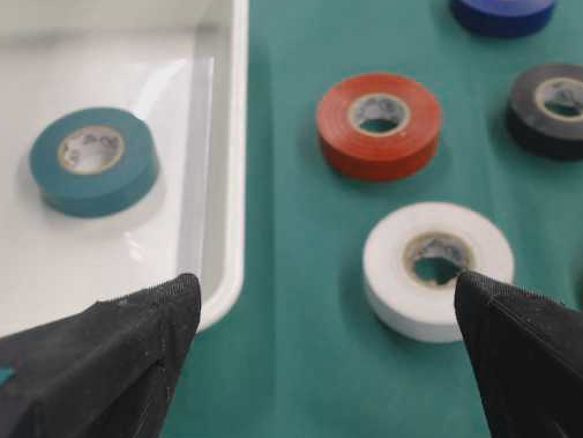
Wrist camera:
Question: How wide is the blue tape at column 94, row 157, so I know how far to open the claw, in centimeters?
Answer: 6.7 cm

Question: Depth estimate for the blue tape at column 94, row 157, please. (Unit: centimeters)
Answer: 42.6 cm

